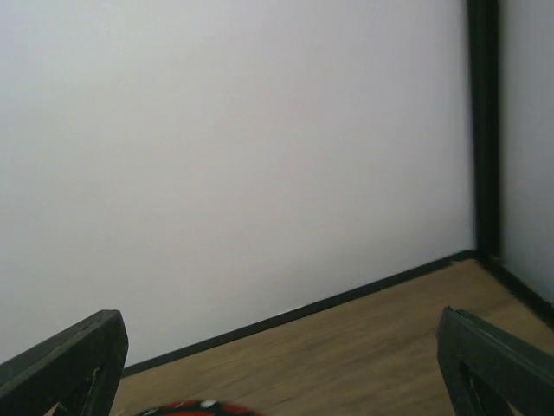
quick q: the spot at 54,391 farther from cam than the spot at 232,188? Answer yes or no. No.
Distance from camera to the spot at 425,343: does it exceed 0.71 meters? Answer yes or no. No.
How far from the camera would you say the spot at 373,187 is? ~0.464 meters.
